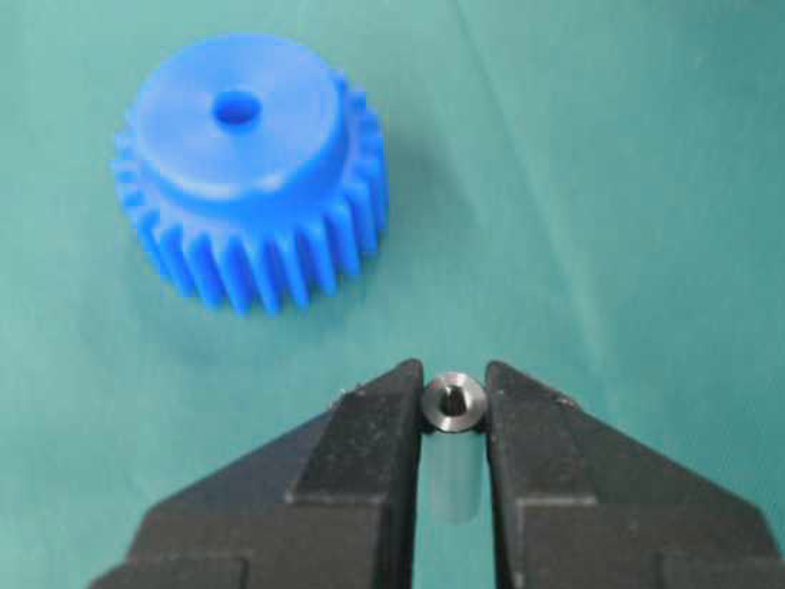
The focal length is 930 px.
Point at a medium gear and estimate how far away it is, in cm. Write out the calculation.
Pixel: (249, 165)
Endpoints: (250, 36), (250, 308)
Span in the image = 308 − 36 = 272 px
Physical span ≈ 7.9 cm
Distance = focal length × physical span / span in the image = 930 × 7.9 / 272 = 27.0 cm
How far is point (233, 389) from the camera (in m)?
0.268
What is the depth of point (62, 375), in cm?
27.0
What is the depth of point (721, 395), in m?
0.266
